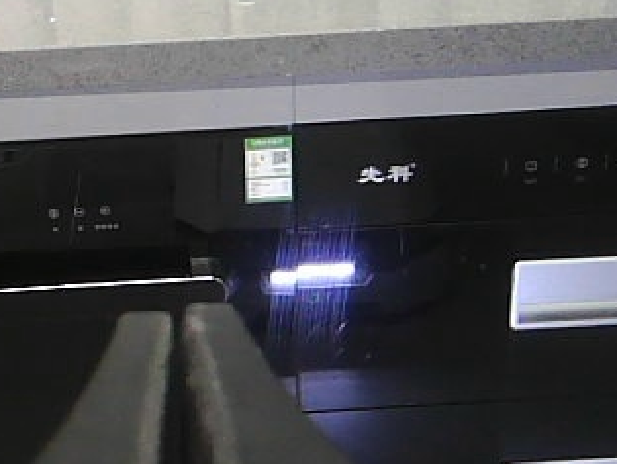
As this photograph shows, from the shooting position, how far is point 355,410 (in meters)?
1.05

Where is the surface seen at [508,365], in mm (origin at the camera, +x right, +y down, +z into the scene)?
(199, 133, 1058)

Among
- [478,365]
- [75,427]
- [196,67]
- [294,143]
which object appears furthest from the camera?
[478,365]

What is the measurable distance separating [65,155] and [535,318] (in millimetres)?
496

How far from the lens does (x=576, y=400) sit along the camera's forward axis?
108.8cm

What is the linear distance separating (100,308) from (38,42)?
26.3 centimetres

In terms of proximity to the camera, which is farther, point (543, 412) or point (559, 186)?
point (543, 412)

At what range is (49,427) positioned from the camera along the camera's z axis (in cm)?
100.2

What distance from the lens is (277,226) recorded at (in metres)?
0.95

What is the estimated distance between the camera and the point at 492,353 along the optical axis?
1.05m

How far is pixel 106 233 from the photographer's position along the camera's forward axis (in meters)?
0.93

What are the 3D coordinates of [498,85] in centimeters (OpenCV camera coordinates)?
(17.2, -13.5, 92.1)

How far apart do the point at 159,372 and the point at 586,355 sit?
1.01 m

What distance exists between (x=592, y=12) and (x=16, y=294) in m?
0.59

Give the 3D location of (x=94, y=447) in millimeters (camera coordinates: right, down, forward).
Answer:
(-19, 19, 86)

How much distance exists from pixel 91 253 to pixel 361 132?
0.28 metres

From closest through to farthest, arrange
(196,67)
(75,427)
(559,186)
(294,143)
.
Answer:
(75,427) < (196,67) < (294,143) < (559,186)

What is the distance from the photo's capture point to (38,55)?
83.3 cm

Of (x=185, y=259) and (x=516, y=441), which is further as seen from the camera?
(x=516, y=441)

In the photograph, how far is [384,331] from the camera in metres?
1.02

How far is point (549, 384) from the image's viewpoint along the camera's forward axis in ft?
3.53

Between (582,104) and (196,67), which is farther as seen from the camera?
(582,104)

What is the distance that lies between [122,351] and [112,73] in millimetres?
777
